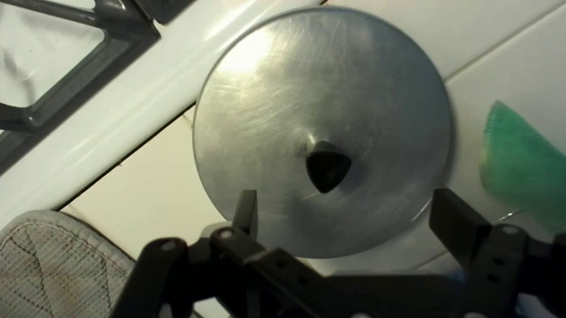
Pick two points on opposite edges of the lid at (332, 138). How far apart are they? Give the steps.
Actual size ≈ 15.4 cm
Endpoints: (220, 58), (426, 205)
Size in pixels = √((426 - 220)² + (205 - 58)²) = 253 px
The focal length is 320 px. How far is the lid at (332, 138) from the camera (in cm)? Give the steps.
Distance = focal length · actual size / size in pixels = 320 · 15.4 / 253 = 19.5 cm
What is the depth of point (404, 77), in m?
0.182
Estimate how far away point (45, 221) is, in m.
0.233
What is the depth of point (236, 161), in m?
0.200
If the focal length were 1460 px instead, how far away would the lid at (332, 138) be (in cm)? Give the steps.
Distance = focal length · actual size / size in pixels = 1460 · 15.4 / 253 = 88.9 cm
